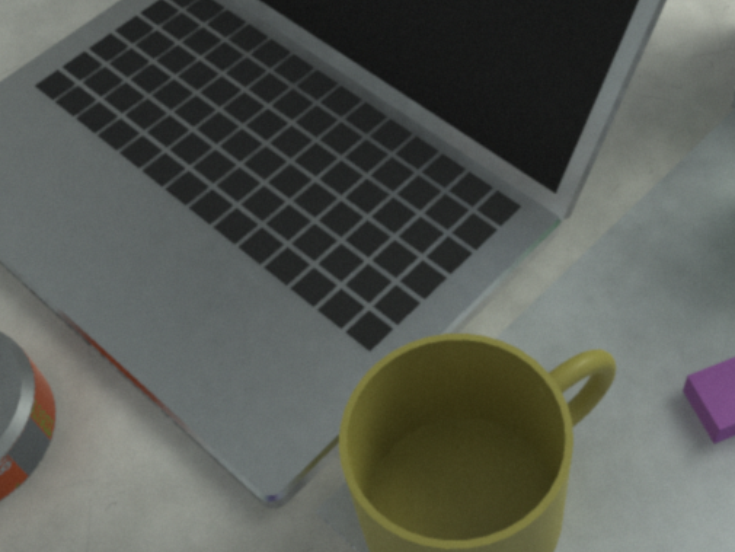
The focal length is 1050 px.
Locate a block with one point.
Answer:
[729, 398]

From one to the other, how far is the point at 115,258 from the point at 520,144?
0.211 metres

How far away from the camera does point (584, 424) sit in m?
0.471

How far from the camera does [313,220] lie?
53.9 centimetres

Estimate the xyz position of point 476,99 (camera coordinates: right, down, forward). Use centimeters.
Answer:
(5.6, -9.1, 53.9)

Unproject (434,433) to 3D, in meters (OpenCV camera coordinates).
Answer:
(0.030, 0.071, 0.472)

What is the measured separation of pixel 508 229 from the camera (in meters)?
0.524

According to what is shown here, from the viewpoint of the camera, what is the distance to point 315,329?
50.3 cm

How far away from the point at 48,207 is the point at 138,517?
0.588 ft

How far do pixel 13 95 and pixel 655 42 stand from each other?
0.366 meters

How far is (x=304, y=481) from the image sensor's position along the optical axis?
46.8 cm

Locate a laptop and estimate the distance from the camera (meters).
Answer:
(302, 158), 0.562 meters

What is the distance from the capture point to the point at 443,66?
547mm

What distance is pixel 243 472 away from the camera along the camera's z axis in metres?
0.467

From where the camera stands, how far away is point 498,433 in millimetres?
469
